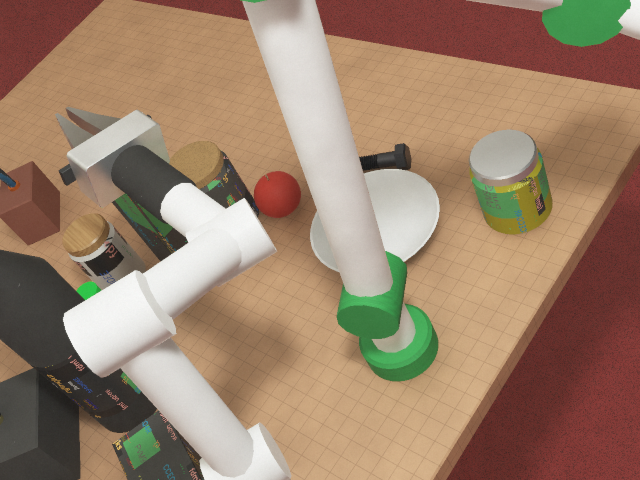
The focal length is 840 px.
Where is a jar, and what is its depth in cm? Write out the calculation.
Pixel: (510, 181)
Edge pixels: (497, 131), (522, 232)
Span in pixels = √((522 - 497)² + (232 - 131)²) = 104 px
Actual span ≈ 11.7 cm
Depth = focal length × actual span / span in pixels = 840 × 11.7 / 104 = 94.5 cm
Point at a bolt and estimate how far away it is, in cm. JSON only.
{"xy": [388, 159], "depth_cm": 108.1}
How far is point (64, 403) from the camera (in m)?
1.004
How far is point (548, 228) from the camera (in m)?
0.951
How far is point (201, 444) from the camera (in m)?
0.632
